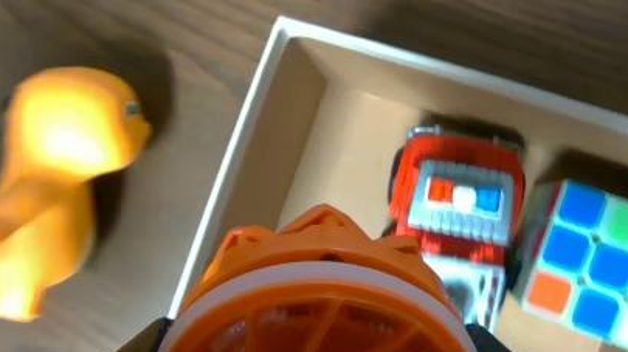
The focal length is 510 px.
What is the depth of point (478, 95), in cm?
20.6
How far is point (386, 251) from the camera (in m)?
0.083
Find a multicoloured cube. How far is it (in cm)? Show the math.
Pixel: (610, 251)
Edges: (581, 331), (625, 199)
Span in the image = sqrt((625 - 581)**2 + (331 - 199)**2) = 139 px
Actual span ~ 5.7 cm
Distance from the camera = focal length * actual span / span in the image = 510 * 5.7 / 139 = 20.9 cm
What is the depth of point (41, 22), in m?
0.326
